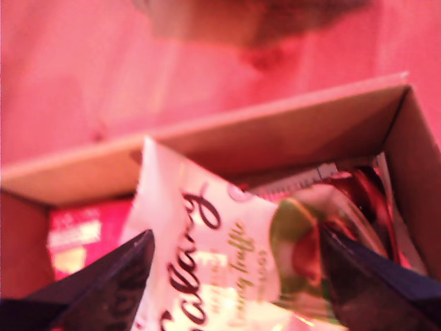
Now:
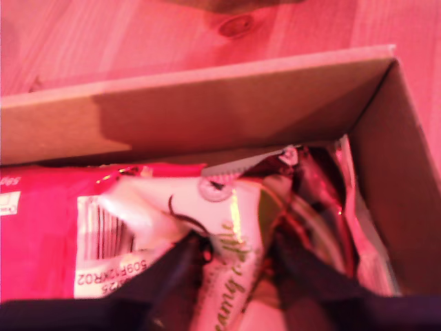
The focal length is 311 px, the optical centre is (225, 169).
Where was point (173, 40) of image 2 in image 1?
[212, 78]
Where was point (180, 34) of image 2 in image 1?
[219, 72]
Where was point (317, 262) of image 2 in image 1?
on the gripper
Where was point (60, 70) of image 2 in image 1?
[119, 113]
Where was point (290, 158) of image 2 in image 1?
moved
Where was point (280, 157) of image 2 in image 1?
moved
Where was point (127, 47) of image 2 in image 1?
[173, 88]
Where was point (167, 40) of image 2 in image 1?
[207, 78]
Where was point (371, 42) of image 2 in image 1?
[396, 62]
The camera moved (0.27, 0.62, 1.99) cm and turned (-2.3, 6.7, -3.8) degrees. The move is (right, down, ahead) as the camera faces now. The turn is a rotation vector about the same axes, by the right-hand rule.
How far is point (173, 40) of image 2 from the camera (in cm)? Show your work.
Same point in image 1: (212, 78)
Lens distortion: small
Corrected for the turn = (212, 78) rotated by (2.3, -6.7, 3.8) degrees = (182, 61)
Disparity in y = 61 - 40 = 21 px
Pixels from centre = 61 - 169 = -108 px
Depth = (focal length · move down - pixels from centre · move ahead) / disparity = (311 · 0.62 - (-108) · 1.99) / 21 = (192.82 - (-214.92)) / 21 = 407.74 / 21 = 19.4 cm
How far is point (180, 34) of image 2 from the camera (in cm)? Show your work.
Same point in image 1: (219, 72)
Lens distortion: small
Corrected for the turn = (219, 72) rotated by (2.3, -6.7, 3.8) degrees = (189, 56)
Disparity in y = 56 - 34 = 22 px
Pixels from centre = 56 - 169 = -113 px
Depth = (focal length · move down - pixels from centre · move ahead) / disparity = (311 · 0.62 - (-113) · 1.99) / 22 = (192.82 - (-224.87)) / 22 = 417.69 / 22 = 19.0 cm
